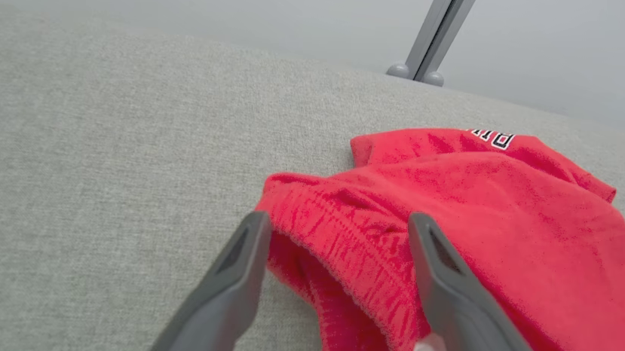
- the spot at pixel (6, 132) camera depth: 205 millimeters
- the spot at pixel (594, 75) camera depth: 653 millimeters
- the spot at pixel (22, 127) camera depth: 208 millimeters
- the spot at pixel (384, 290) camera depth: 110 millimeters
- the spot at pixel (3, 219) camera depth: 169 millimeters
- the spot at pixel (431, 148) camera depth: 225 millimeters
